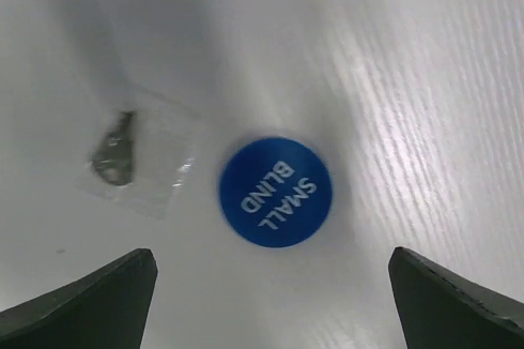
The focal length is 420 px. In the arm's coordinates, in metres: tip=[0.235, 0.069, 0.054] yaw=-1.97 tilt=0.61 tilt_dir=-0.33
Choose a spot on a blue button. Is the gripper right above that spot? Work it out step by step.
Blue button: pixel (275, 184)
Spot straight below the gripper: (275, 227)
Error right in the picture: about -0.001 m
Error up in the picture: about 0.019 m
Picture right, in the arm's axes = (cos(yaw), sin(yaw)) = (cos(-1.97), sin(-1.97)) = (-0.389, -0.921)
Picture up, in the arm's axes = (-sin(yaw), cos(yaw)) = (0.921, -0.389)
Move = error right * picture right + error up * picture up = -0.001 * (-0.389, -0.921) + 0.019 * (0.921, -0.389) = (0.018, -0.006) m
New position = tip + move = (0.235, 0.069) + (0.018, -0.006) = (0.253, 0.063) m
Length of the move = sqrt(0.018^2 + (-0.006)^2) = 0.019 m
Lined up (within 0.02 m)? 0.019 < 0.02, so yes
